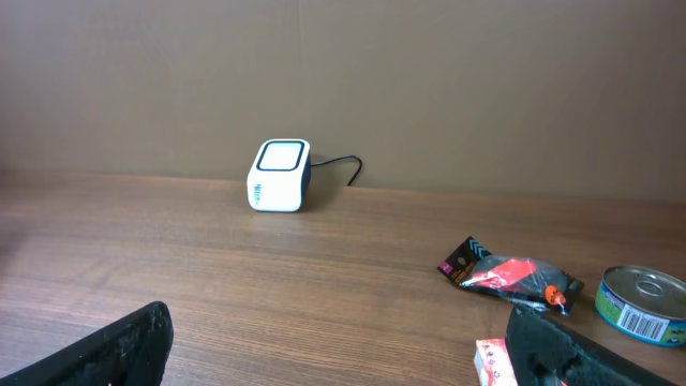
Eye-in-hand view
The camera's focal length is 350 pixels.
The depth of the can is 0.324 m.
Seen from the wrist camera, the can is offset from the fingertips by 0.283 m right.
